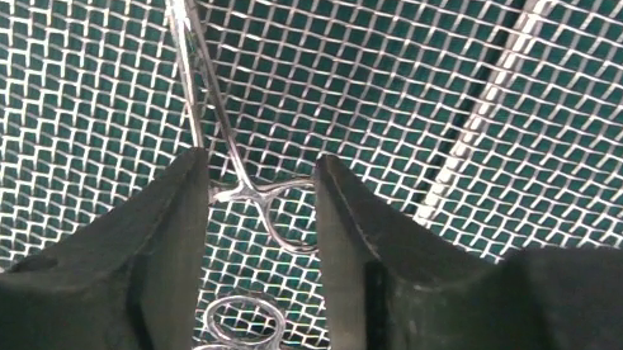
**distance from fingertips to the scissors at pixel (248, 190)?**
2.1 centimetres.

